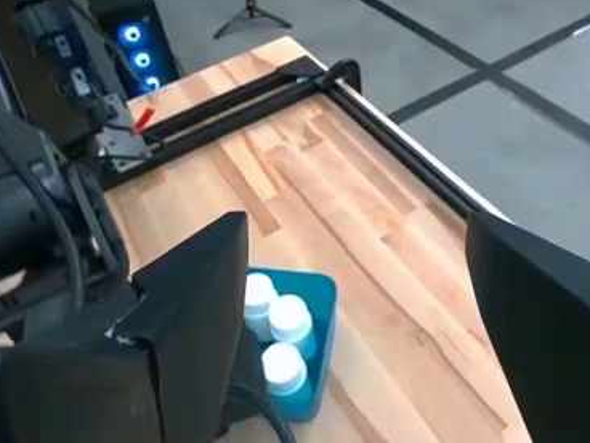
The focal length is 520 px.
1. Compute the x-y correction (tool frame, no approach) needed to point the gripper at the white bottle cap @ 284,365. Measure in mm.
left: 41 mm and down: 272 mm
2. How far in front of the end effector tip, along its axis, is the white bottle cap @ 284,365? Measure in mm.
257 mm
